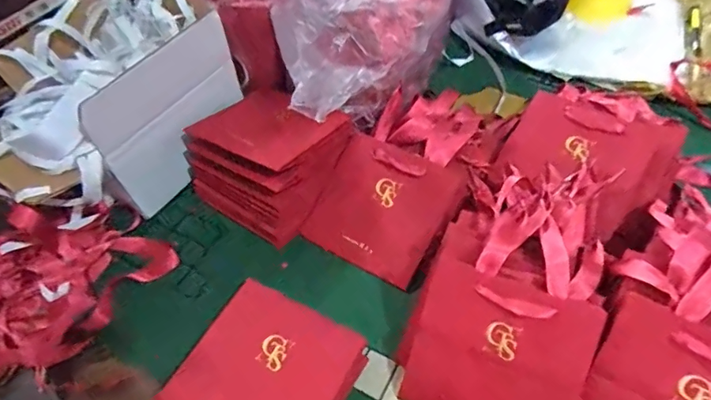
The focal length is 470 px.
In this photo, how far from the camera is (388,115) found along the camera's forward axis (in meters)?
0.560

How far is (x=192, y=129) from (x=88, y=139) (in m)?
0.116

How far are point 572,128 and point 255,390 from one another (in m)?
0.429

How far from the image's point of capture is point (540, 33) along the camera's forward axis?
697mm

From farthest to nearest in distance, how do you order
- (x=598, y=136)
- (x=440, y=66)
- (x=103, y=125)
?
1. (x=440, y=66)
2. (x=598, y=136)
3. (x=103, y=125)

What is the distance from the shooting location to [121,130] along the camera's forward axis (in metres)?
0.478

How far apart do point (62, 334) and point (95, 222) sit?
127 mm

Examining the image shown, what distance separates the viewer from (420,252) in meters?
0.504

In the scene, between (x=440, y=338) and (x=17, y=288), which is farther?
(x=17, y=288)

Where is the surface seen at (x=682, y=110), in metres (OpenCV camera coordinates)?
(0.436, -0.119, 0.624)

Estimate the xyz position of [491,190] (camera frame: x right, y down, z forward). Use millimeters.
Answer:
(147, -11, 506)

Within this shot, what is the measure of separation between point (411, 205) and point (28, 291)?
0.418 meters

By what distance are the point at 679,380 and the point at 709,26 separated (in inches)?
23.82

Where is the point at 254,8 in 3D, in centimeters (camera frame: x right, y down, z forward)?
(-12.0, -22.9, 56.0)

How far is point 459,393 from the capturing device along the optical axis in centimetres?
41.5

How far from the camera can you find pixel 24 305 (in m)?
0.491

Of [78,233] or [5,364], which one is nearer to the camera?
[5,364]

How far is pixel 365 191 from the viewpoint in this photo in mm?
529

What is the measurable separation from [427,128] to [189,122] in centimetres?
27.6

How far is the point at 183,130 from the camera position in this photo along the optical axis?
0.543m

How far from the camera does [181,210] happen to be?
0.566 m

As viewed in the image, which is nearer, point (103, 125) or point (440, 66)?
point (103, 125)

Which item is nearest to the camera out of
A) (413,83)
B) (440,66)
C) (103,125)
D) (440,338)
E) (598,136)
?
(440,338)
